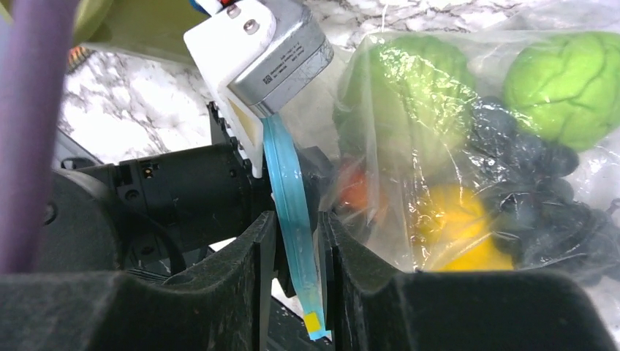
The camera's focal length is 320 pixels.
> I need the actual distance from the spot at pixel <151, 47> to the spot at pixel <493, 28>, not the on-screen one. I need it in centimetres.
26 cm.
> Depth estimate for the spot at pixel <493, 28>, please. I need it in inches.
9 in.
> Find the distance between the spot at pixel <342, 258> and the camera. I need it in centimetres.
9 cm.
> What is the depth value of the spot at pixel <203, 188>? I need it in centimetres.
16 cm.
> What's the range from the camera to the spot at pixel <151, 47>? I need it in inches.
9 in.
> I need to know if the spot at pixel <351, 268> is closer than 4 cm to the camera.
Nope.
